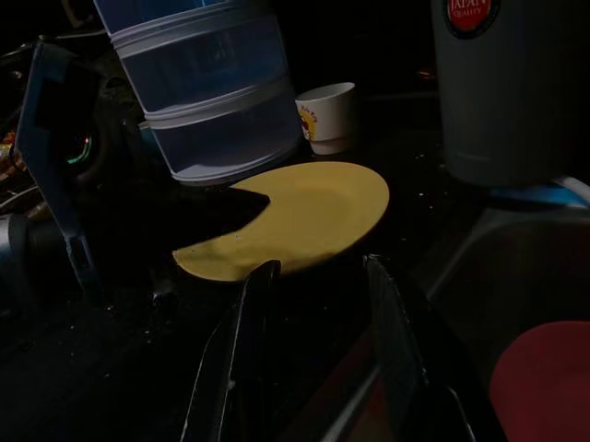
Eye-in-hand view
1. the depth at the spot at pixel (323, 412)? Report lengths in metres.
About 0.212 metres.
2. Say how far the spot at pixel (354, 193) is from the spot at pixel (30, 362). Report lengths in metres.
About 0.302 metres.
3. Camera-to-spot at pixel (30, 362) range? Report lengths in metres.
About 0.276 metres.
